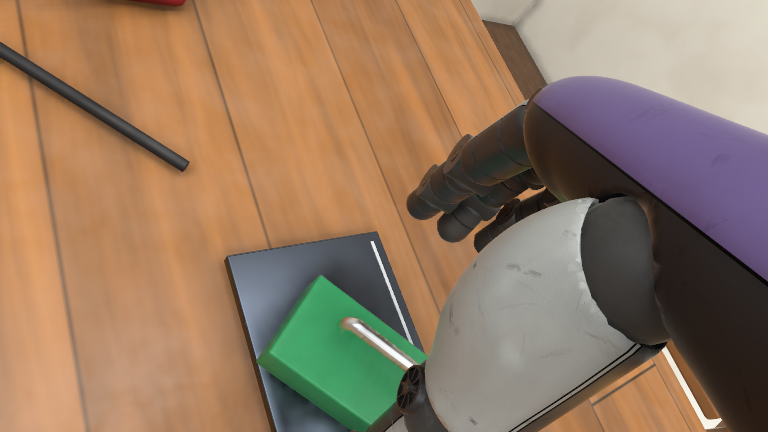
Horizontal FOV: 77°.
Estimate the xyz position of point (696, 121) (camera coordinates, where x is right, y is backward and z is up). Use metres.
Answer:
(0.080, -0.123, 0.024)

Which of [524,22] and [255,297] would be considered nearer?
[255,297]

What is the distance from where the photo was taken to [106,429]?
28.1 cm

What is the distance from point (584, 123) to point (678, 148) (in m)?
0.040

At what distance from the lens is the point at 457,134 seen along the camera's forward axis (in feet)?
1.918

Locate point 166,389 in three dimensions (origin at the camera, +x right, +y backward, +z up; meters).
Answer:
(-0.138, -0.306, -0.110)

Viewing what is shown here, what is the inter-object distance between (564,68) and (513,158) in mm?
2342

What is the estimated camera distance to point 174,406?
304mm

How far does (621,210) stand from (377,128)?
41.2cm

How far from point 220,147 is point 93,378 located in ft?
0.653

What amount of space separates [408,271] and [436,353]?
0.959 feet

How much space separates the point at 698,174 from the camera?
0.107 meters

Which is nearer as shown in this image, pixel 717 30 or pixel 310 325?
pixel 310 325

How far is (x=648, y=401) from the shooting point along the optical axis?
21.04 inches

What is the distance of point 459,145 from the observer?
285 mm

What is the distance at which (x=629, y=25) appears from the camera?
6.764ft

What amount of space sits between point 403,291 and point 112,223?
0.238 m

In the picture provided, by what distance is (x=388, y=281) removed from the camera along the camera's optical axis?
0.418m

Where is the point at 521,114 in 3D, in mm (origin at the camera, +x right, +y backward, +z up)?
(62, -218, 46)

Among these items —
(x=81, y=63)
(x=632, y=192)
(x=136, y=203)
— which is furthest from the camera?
(x=81, y=63)

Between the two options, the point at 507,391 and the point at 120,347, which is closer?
the point at 507,391

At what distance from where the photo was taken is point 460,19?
0.720 metres

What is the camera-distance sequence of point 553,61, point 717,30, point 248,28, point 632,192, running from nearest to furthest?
point 632,192 < point 248,28 < point 717,30 < point 553,61
